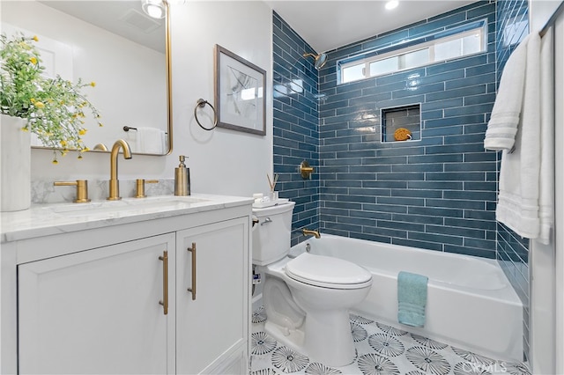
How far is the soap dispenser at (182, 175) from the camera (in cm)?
136.2
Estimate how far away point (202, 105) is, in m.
1.574
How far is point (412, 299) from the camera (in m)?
1.703
